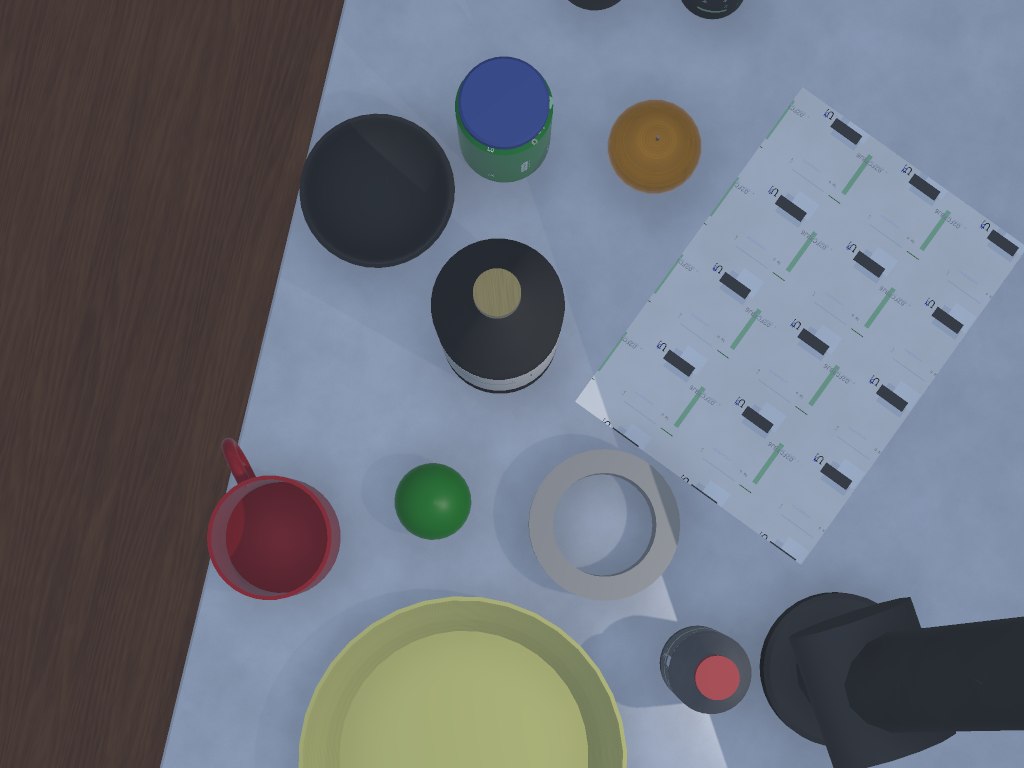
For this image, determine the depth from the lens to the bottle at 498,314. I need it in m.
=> 1.39
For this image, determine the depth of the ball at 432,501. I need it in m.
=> 1.63
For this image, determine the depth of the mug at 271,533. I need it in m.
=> 1.68
